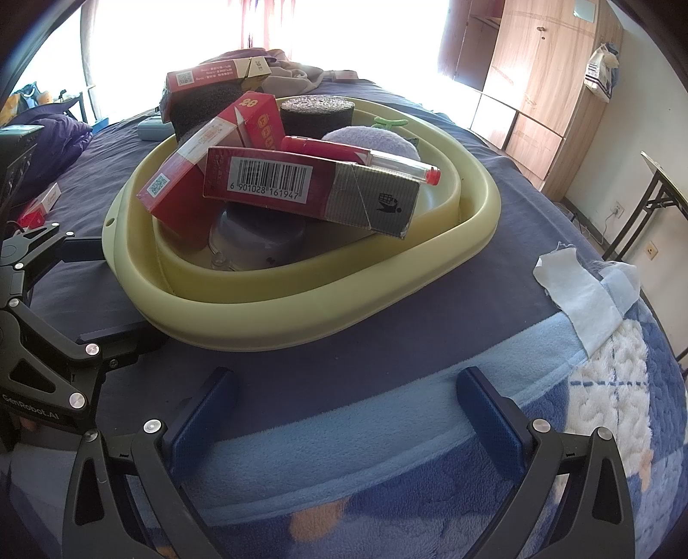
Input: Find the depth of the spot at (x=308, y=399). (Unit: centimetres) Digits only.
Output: 11.0
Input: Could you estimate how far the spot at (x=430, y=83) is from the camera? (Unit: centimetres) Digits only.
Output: 141.9
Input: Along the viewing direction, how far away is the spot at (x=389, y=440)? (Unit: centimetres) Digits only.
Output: 10.0
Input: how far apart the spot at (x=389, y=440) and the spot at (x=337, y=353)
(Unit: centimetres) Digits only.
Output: 4.9
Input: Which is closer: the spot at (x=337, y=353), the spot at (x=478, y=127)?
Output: spot at (x=337, y=353)
